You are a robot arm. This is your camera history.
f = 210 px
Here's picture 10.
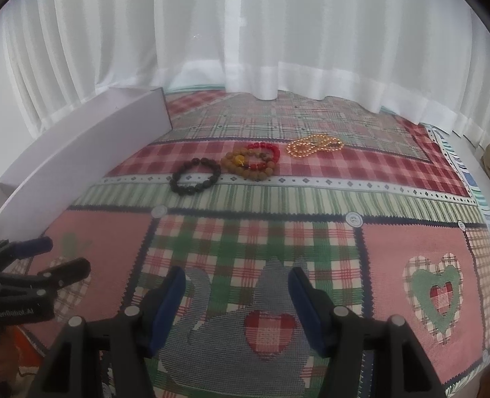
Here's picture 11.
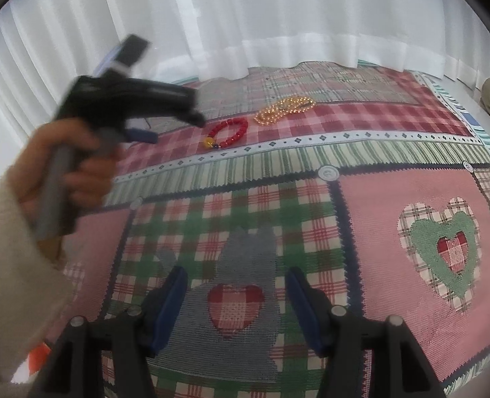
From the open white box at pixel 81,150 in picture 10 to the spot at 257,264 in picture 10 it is 12.7 in.
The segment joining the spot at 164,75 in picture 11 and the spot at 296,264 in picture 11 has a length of 26.0 in.
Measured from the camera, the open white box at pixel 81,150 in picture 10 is 10.0 in away.
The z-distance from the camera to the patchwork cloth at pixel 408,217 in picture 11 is 6.0 in.
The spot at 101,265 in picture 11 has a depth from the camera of 8.0 in.
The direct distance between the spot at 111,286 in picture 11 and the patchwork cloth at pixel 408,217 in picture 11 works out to 12.6 in.
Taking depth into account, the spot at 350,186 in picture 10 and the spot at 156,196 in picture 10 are 10.7 in apart.
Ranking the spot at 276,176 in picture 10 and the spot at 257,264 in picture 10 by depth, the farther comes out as the spot at 276,176 in picture 10.
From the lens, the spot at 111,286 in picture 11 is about 7.2 in away.
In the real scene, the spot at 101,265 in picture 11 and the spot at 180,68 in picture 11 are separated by 23.0 in, point to point.
